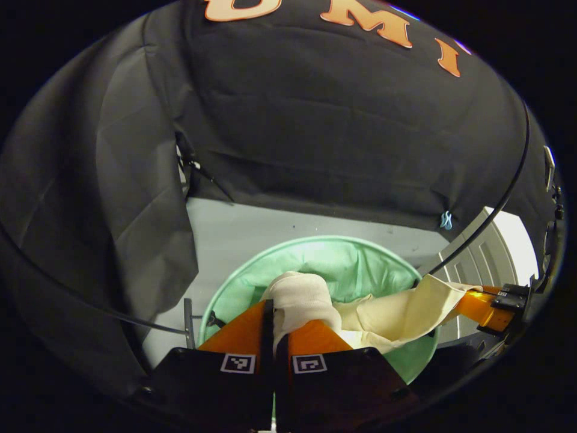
<question>In this picture, how far from the camera is the round mint-green laundry hamper near (336, 258) in cm? Reply in plain English.</question>
<answer>I'd estimate 33.1 centimetres.</answer>
<question>At what distance from the camera does the point at (143, 156) appear in cm? Reply in plain English.</question>
<answer>The camera is 51.3 centimetres from the point at (143, 156).</answer>
<question>The point at (309, 135) closer than the point at (416, 221)?</question>
<answer>yep</answer>
<question>From the point at (416, 221), how far is the round mint-green laundry hamper near (336, 258) in cm? Reply in plain English.</question>
<answer>Around 96.9 centimetres.</answer>
<question>Which is closer to where the photo was taken from, the point at (352, 208) or the point at (315, 94)? Reply in plain English.</question>
<answer>The point at (315, 94) sits closer.</answer>
<question>Estimate the real-world distance between the point at (315, 94) and the point at (143, 156). (Unit: cm) Reply in plain English.</question>
<answer>It comes to 71.2 centimetres.</answer>
<question>Find the depth of the point at (318, 163). (Unit: cm) Reply in plain English.</question>
<answer>Somewhere near 88.1 centimetres.</answer>
